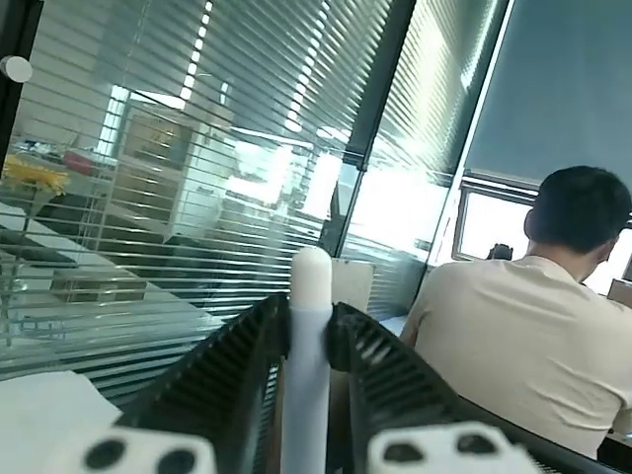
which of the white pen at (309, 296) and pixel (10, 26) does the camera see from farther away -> Pixel (10, 26)
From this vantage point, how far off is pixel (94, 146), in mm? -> 690mm
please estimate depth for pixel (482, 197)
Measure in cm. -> 230.6cm
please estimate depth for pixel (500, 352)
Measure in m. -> 0.861m
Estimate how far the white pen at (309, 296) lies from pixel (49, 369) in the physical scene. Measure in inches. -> 28.8in
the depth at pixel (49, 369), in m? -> 0.696m
